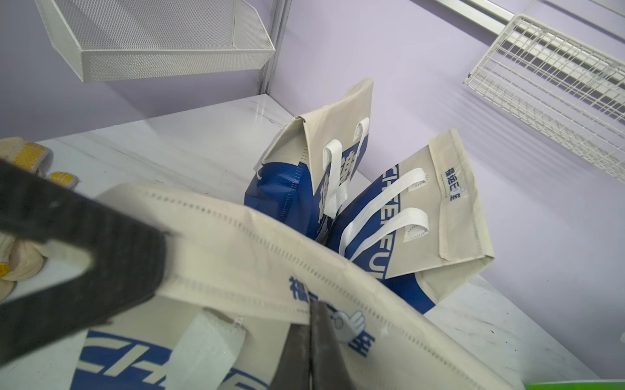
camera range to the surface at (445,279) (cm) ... 18.4
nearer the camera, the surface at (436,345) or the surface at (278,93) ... surface at (436,345)
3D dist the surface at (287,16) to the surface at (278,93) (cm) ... 19.6
